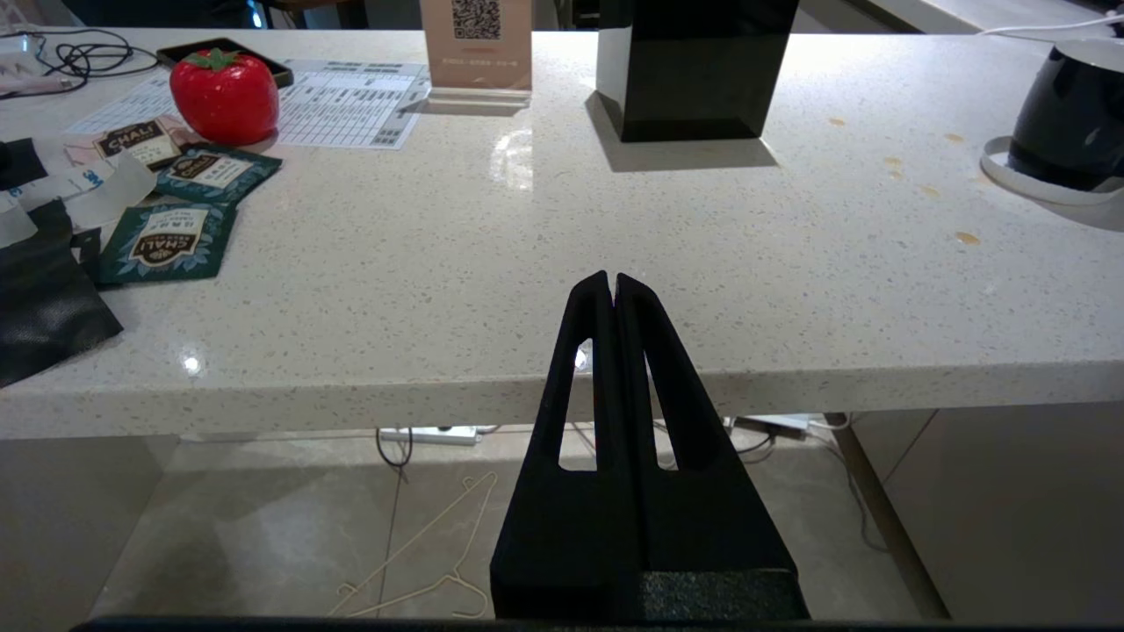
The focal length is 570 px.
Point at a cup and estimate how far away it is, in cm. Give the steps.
Pixel: (1067, 123)
Edge pixels: (1066, 41), (1066, 187)
Span in pixels = 187 - 41 = 146 px
Real span ≈ 11.0 cm
Depth = focal length · real span / span in pixels = 570 · 11.0 / 146 = 42.9 cm
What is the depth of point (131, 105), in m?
0.548
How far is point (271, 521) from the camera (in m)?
1.177
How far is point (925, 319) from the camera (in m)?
0.352
